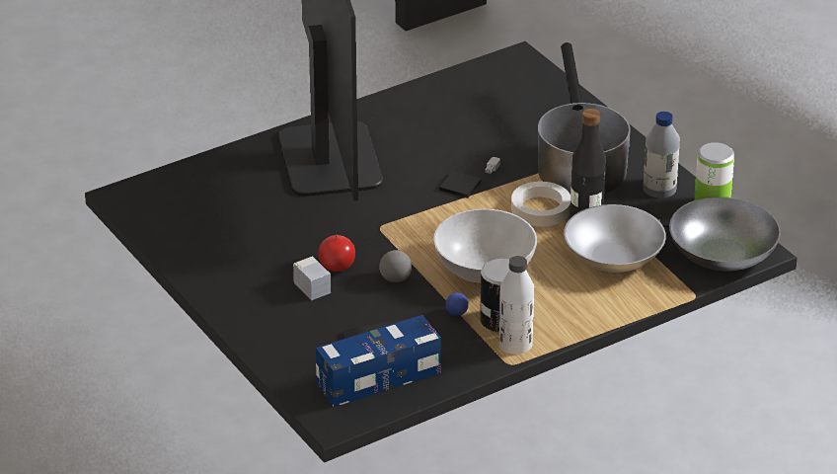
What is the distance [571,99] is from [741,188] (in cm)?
156.5

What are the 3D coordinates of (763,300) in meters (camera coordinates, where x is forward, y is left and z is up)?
(6.128, -0.788, -0.145)

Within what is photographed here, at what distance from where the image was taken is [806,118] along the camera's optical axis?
6.74 meters

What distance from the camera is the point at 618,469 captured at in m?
5.66

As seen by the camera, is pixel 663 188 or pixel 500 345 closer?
pixel 500 345

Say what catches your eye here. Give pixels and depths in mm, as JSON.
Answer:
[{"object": "box", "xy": [378, 360], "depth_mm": 4422}, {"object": "ball", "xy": [457, 304], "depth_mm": 4603}]

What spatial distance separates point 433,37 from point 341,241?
7.886ft

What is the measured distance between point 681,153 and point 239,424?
4.789 ft

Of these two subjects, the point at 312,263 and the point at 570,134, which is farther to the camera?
the point at 570,134

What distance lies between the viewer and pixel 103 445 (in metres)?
5.72

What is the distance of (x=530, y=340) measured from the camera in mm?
4544

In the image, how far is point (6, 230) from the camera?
6344 millimetres

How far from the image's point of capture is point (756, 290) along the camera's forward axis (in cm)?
615.8

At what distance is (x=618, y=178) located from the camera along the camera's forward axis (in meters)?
4.93

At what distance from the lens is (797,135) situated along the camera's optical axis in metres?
6.67

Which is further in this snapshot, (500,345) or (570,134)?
(570,134)

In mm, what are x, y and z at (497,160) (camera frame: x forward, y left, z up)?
(4989, -148, 142)

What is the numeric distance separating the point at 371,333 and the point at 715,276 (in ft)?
2.17
